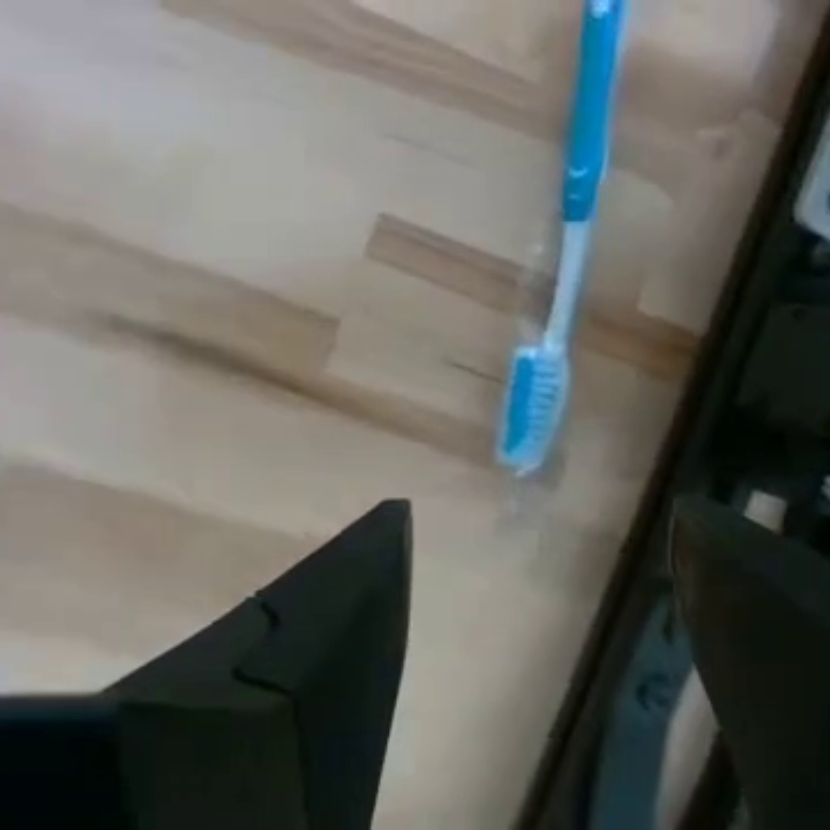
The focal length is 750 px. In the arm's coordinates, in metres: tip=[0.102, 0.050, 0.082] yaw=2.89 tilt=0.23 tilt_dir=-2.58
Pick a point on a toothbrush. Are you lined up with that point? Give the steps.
Toothbrush: pixel (538, 393)
Spot straight below the gripper: (469, 409)
Offset right in the image ≈ 0.016 m
Offset up in the image ≈ 0.006 m
Image right, in the arm's axes = (cos(yaw), sin(yaw)) = (cos(2.89), sin(2.89)) = (-0.969, 0.249)
Image up, in the arm's axes = (-sin(yaw), cos(yaw)) = (-0.249, -0.969)
Move = offset right × image right + offset up × image up = 0.016 × (-0.969, 0.249) + 0.006 × (-0.249, -0.969) = (-0.017, -0.002) m
New position = tip + move = (0.102, 0.050) + (-0.017, -0.002) = (0.085, 0.048) m
Distance to move = √((-0.017)² + (-0.002)²) = 0.017 m
Lined up (within 0.02 m)? 0.017 < 0.02, so yes
